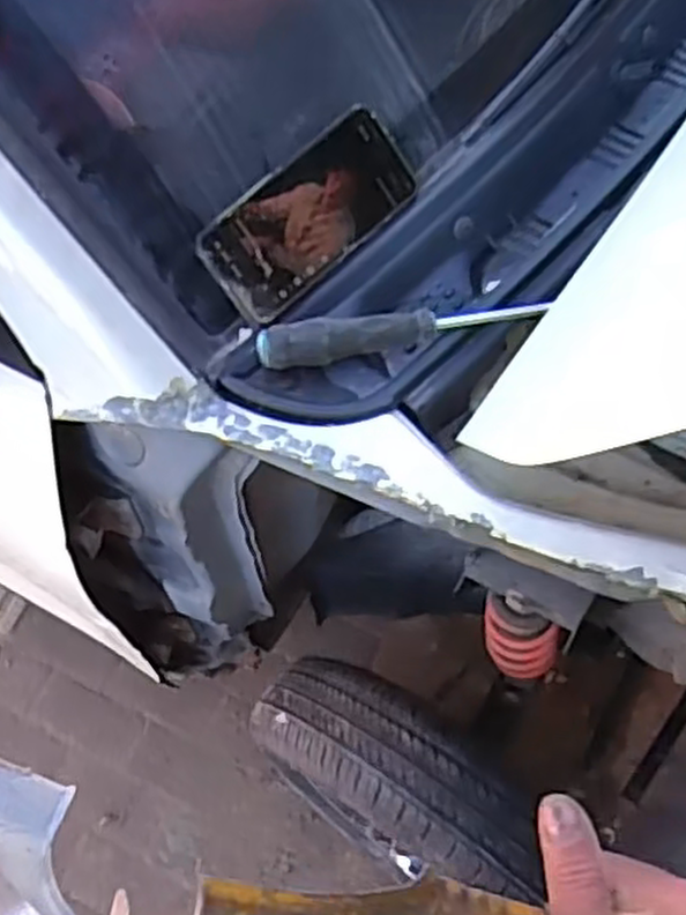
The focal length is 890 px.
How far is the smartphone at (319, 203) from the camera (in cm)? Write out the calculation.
Opposite edges: (220, 290), (393, 140)
True size parallel to the image plane ≈ 15.8 cm
Size in pixels = √((393 - 220)² + (290 - 140)²) = 229 px
Depth = focal length × true size / size in pixels = 890 × 15.8 / 229 = 61.4 cm
